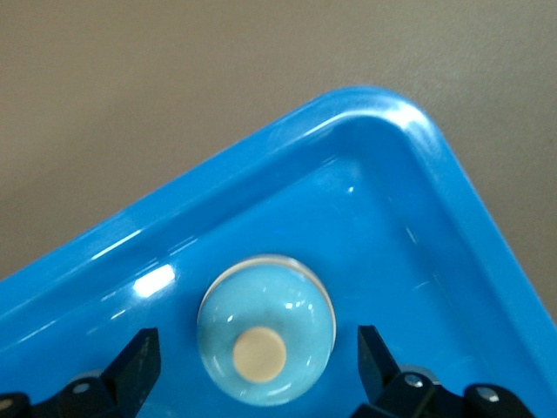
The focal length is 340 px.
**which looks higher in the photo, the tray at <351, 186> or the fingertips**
the tray at <351, 186>

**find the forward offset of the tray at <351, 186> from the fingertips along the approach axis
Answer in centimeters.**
1

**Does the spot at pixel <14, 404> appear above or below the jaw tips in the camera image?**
below

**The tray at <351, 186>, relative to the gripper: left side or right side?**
right

